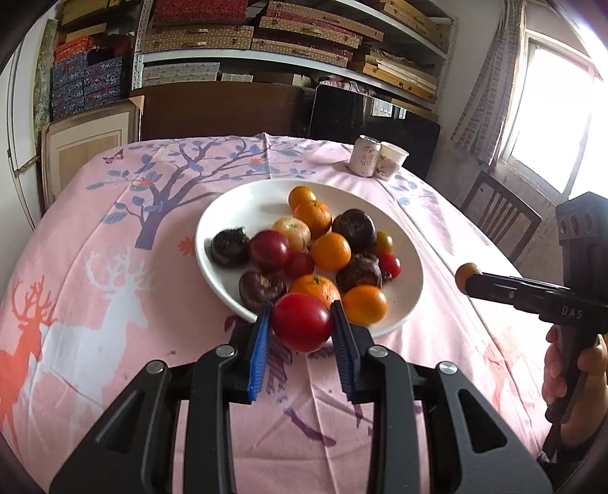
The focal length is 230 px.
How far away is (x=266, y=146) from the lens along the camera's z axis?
52.3 centimetres

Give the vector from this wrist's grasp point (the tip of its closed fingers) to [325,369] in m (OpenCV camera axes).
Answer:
(0.021, 0.064, 0.045)

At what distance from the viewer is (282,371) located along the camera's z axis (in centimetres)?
16.7

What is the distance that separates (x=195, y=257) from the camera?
0.769 ft

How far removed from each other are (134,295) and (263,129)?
3.679 ft

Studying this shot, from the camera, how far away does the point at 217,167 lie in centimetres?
42.0

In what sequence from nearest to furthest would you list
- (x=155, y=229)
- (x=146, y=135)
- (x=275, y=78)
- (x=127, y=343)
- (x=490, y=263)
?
(x=127, y=343) → (x=155, y=229) → (x=490, y=263) → (x=146, y=135) → (x=275, y=78)

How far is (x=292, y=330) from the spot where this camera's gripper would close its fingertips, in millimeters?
27

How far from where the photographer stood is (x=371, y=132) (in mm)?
1189

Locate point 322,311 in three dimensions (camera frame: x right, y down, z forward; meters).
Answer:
(0.011, 0.029, 0.109)

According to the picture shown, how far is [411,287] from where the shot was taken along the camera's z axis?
0.233 metres

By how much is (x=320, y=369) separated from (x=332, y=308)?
0.090 m

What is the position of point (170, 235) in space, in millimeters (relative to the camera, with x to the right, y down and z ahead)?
(-159, -19, 253)

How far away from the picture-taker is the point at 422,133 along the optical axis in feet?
4.186

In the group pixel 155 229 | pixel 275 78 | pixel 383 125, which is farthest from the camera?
pixel 383 125

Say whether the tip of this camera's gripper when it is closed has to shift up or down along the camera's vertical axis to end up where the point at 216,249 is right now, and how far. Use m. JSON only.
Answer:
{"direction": "up", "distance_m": 0.036}

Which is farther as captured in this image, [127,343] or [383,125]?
[383,125]

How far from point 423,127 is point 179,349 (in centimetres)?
168.8

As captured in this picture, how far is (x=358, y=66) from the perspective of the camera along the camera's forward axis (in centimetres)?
98.3

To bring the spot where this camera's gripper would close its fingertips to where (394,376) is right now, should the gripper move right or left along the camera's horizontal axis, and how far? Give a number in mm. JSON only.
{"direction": "right", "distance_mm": 32}

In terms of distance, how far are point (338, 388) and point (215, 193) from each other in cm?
30.8

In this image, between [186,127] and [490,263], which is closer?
[490,263]

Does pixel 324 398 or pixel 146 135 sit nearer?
pixel 324 398

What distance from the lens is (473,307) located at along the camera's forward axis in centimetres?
25.6

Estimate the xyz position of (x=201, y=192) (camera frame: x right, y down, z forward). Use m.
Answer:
(-0.152, -0.089, 0.331)

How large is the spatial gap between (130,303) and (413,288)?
0.939ft

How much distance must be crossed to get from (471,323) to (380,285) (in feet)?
0.515
